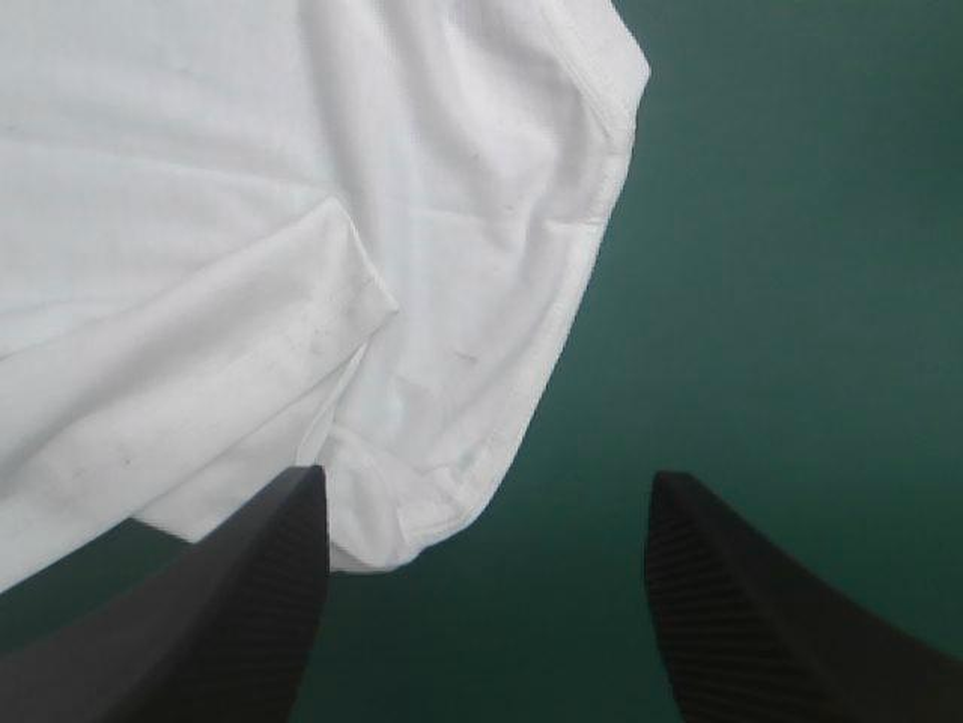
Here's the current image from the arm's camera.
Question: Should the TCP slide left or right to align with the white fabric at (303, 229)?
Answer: Left.

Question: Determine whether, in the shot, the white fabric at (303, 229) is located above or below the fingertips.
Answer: Above.

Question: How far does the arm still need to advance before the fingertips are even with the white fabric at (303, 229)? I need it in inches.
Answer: Approx. 5.4 in.

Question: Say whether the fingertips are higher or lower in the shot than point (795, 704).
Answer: Higher.

